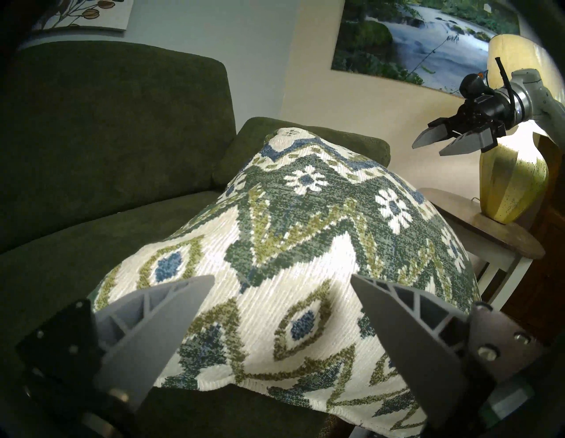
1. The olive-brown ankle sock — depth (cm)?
I'd need a view that shows the olive-brown ankle sock, and this one doesn't.
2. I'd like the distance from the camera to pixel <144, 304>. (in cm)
7.1 centimetres
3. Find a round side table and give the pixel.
<488, 229>
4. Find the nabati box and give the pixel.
No nabati box in view, so I can't say.
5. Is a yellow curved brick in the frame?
no
